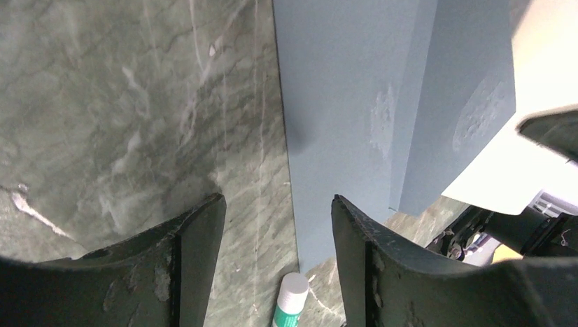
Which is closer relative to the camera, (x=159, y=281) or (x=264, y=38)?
(x=159, y=281)

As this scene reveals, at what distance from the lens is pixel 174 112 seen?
0.390 feet

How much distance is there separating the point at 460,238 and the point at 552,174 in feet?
0.77

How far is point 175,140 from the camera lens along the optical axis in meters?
0.12

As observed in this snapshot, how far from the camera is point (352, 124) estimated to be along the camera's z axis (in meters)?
0.18

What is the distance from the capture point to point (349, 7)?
142 mm

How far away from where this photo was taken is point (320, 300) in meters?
0.28

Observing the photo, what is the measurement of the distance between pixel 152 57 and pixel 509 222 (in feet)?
1.55

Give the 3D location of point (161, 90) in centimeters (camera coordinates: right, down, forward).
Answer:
(-4.7, -2.7, 11.2)

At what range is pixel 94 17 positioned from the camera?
9.1 centimetres

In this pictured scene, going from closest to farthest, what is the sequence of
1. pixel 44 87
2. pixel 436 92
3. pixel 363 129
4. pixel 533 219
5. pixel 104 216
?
pixel 44 87 → pixel 104 216 → pixel 363 129 → pixel 436 92 → pixel 533 219

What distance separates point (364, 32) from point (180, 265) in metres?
0.14

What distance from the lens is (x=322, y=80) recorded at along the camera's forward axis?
15.4 cm

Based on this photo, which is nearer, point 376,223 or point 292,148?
point 376,223

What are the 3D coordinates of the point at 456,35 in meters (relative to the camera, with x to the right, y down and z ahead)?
(0.110, -0.084, 0.196)

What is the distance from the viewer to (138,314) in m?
0.07

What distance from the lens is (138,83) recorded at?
0.350ft

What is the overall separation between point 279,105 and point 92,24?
0.261ft

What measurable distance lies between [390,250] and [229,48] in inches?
3.68

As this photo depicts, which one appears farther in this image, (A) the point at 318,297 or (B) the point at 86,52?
(A) the point at 318,297

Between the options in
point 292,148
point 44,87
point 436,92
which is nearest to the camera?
point 44,87

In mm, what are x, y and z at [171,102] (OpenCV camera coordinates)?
(-45, -23, 116)

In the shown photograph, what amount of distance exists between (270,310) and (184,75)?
0.628ft
